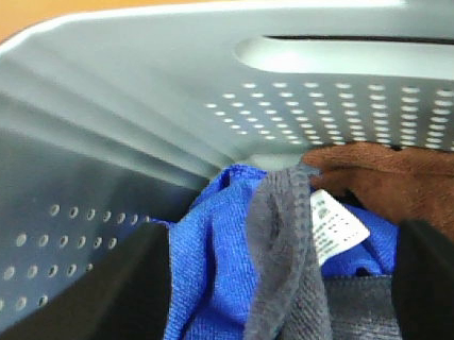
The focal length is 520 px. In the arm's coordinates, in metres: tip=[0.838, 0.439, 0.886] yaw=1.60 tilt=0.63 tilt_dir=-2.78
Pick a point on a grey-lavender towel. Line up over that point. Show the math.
Grey-lavender towel: at (292, 337)
Where the gripper would land: (297, 256)
Gap right in the image ≈ -0.003 m
Gap up in the image ≈ -0.022 m
Image right, in the arm's axes = (cos(yaw), sin(yaw)) = (cos(1.60), sin(1.60)) = (-0.029, 1.000)
Image up, in the arm's axes = (-sin(yaw), cos(yaw)) = (-1.000, -0.029)
Move = gap right × image right + gap up × image up = -0.003 × (-0.029, 1.000) + (-0.022) × (-1.000, -0.029) = (0.022, -0.002) m
Goal = tip + move = (0.838, 0.439) + (0.022, -0.002) = (0.860, 0.437) m
Length of the move = √(0.022² + (-0.002)²) = 0.022 m
Lined up before moving (within 0.02 m)? 0.022 ≥ 0.02, so no
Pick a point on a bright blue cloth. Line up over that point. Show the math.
Bright blue cloth: at (208, 284)
Where the gripper would land: (297, 256)
Gap right in the image ≈ -0.039 m
Gap up in the image ≈ -0.012 m
Image right, in the arm's axes = (cos(yaw), sin(yaw)) = (cos(1.60), sin(1.60)) = (-0.029, 1.000)
Image up, in the arm's axes = (-sin(yaw), cos(yaw)) = (-1.000, -0.029)
Move = gap right × image right + gap up × image up = -0.039 × (-0.029, 1.000) + (-0.012) × (-1.000, -0.029) = (0.013, -0.039) m
Goal = tip + move = (0.838, 0.439) + (0.013, -0.039) = (0.851, 0.400) m
Length of the move = √(0.013² + (-0.039)²) = 0.041 m
Lined up before moving (within 0.02 m)? 0.041 ≥ 0.02, so no
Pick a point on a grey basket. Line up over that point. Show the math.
Grey basket: at (102, 102)
Where the gripper would land: (297, 256)
Gap right in the image ≈ -0.063 m
Gap up in the image ≈ 0.046 m
Image right, in the arm's axes = (cos(yaw), sin(yaw)) = (cos(1.60), sin(1.60)) = (-0.029, 1.000)
Image up, in the arm's axes = (-sin(yaw), cos(yaw)) = (-1.000, -0.029)
Move = gap right × image right + gap up × image up = -0.063 × (-0.029, 1.000) + 0.046 × (-1.000, -0.029) = (-0.044, -0.064) m
Goal = tip + move = (0.838, 0.439) + (-0.044, -0.064) = (0.794, 0.375) m
Length of the move = √((-0.044)² + (-0.064)²) = 0.078 m
Lined up before moving (within 0.02 m)? 0.078 ≥ 0.02, so no
